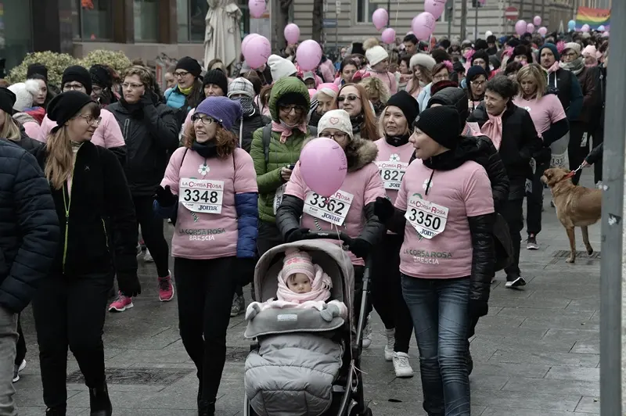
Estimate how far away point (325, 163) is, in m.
6.105
